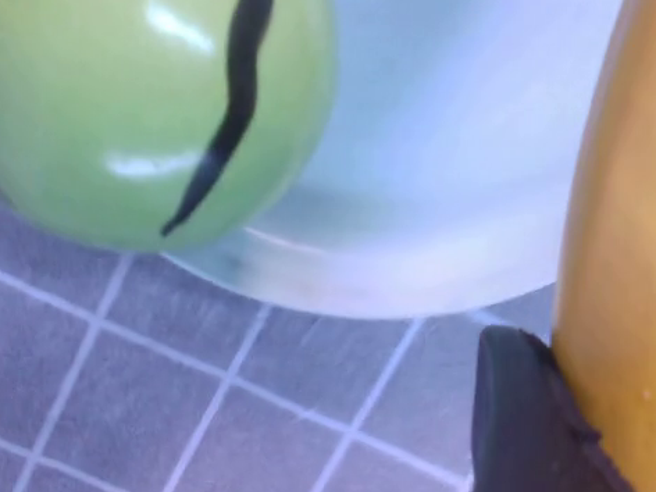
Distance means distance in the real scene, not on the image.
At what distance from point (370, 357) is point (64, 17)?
13.5cm

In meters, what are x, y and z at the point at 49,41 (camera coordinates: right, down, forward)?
(-0.043, -0.032, 0.133)

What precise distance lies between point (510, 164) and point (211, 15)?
0.098 metres

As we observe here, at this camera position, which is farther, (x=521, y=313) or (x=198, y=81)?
(x=521, y=313)

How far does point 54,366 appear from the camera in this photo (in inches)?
9.45

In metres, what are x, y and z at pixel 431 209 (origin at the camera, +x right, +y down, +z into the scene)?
(0.027, -0.009, 0.215)

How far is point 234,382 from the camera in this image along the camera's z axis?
0.240 metres

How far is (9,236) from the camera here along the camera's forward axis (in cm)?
22.7

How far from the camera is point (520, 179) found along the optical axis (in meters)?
0.212

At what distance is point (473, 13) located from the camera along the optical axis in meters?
0.201

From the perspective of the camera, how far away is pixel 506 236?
0.707ft

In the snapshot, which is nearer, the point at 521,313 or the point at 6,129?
the point at 6,129

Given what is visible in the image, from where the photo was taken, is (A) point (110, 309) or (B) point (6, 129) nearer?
(B) point (6, 129)

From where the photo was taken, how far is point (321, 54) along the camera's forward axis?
0.159 m

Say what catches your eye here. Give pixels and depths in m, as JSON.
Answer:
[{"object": "green apple", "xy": [125, 63], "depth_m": 0.136}]

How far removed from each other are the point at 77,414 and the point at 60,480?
0.075 ft

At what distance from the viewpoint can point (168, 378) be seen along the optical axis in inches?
9.46

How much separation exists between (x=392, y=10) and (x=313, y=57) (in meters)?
0.052
